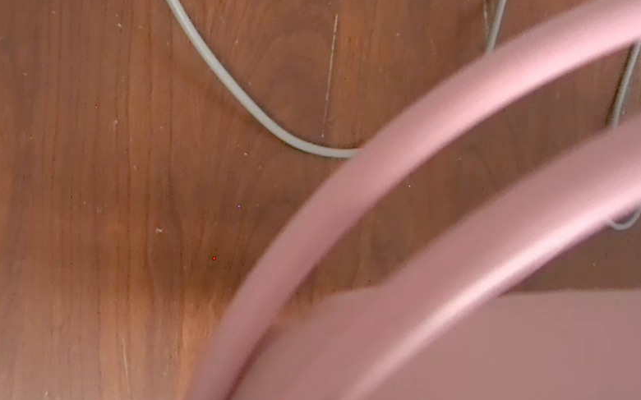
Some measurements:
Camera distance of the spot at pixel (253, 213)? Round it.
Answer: About 24 cm.
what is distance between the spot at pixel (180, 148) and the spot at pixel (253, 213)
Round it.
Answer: About 4 cm.
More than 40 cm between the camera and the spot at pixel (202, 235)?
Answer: No.
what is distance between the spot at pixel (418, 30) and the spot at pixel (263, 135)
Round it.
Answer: About 11 cm.
